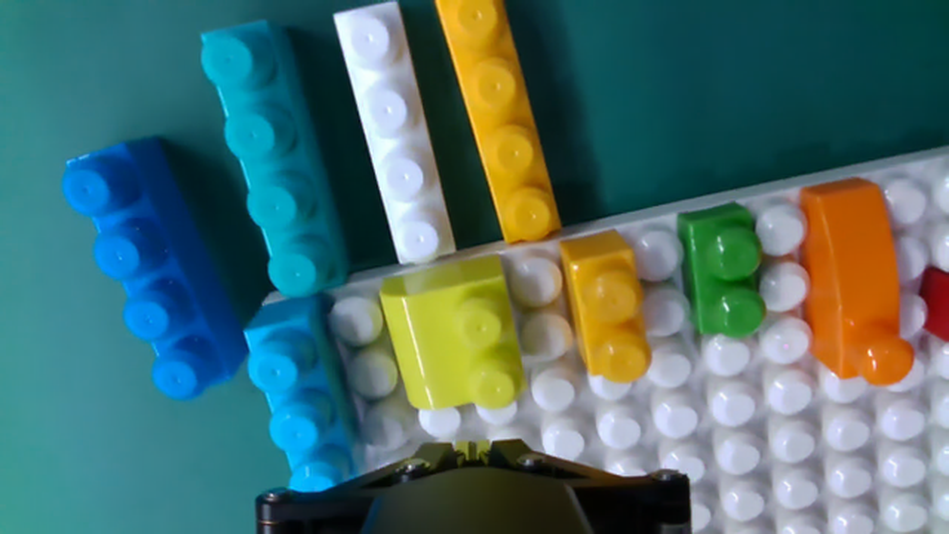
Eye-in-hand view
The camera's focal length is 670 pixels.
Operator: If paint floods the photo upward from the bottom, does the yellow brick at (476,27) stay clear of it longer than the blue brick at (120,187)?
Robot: Yes.
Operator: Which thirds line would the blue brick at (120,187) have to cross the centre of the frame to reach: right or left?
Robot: Right.
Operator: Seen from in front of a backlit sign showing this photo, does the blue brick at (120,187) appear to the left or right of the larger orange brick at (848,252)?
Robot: Left.
